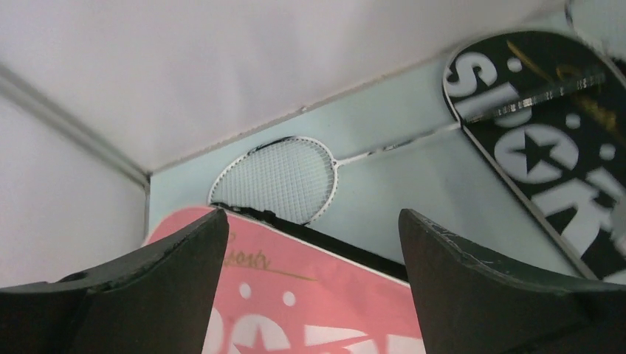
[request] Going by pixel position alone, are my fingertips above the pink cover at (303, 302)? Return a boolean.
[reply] True
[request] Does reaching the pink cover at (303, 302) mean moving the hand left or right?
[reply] left
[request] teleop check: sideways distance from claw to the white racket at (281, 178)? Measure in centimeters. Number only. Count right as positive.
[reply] -5.6
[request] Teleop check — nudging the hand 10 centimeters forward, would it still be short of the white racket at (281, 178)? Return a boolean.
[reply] True
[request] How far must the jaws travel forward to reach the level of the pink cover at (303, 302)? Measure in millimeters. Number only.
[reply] 58
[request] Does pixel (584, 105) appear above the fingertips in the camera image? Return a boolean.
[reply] True
